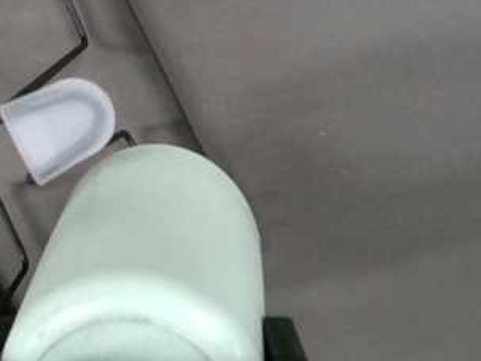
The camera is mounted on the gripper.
width across the pale-blue-tipped prong seen at (56, 128) ... 1.0 inches
